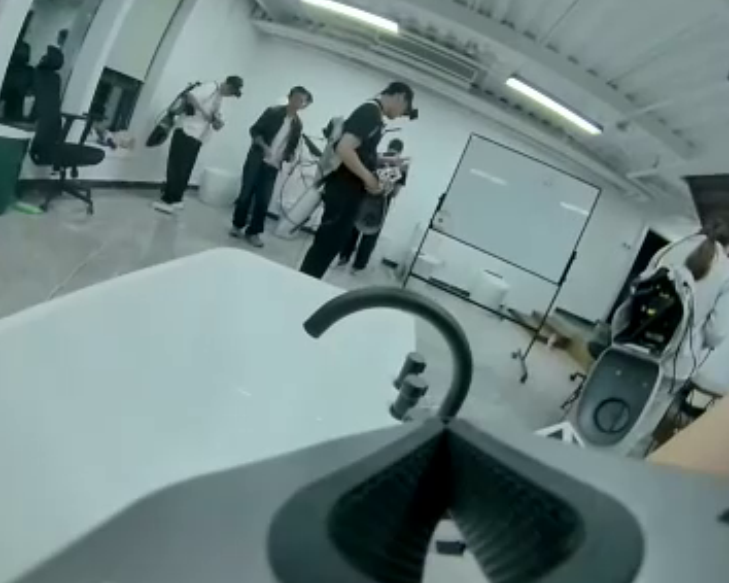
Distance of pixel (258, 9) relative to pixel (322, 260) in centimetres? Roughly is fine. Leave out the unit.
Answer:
372
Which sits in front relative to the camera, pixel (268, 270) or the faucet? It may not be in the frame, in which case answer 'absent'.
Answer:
faucet
